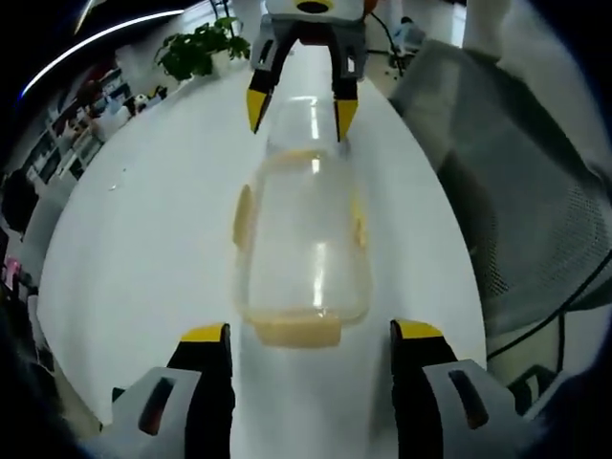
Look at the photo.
(1) Depth reading at the tabletop at (144, 250) (millimetres)? Number only.
Solution: 191
(2) Is the surface at (145, 163) farther from the camera than the surface at (263, 111)?
Solution: yes
(3) What's the distance from my viewpoint to the surface at (350, 350) (millimetres)? Number only.
Solution: 132
(4) I'd like the distance from the camera to the surface at (275, 187). Use millimetres. Number only.
Solution: 218
(5) The surface at (153, 151) is how far from the camera (millimetres)? Number only.
Solution: 319
